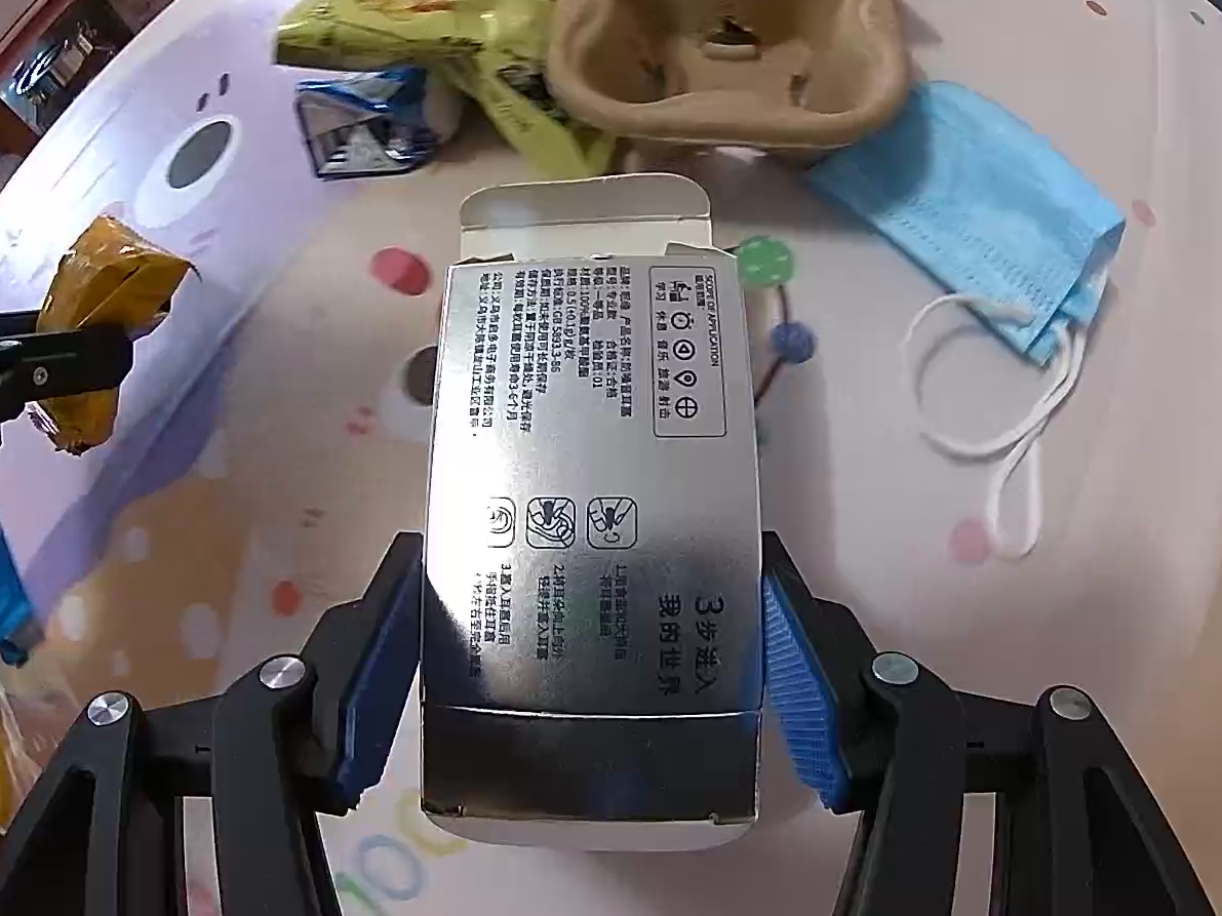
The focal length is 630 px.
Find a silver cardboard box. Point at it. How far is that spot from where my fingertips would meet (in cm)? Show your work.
Where the fingertips would meet: pixel (585, 567), depth ~ 12.9 cm
Silver cardboard box: pixel (594, 544), depth ~ 11.3 cm
Forward = object depth - fingertip depth = 11.3 - 12.9 = -1.6 cm
Right of the fingertips ~ 0.2 cm
Down from the fingertips ~ -0.9 cm
Total distance = sqrt(forward**2 + right**2 + down**2) = sqrt((-1.6)**2 + 0.2**2 + (-0.9)**2) = 1.8 cm
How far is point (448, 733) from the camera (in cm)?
9.8
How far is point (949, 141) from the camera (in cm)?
15.2
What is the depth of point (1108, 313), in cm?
15.0
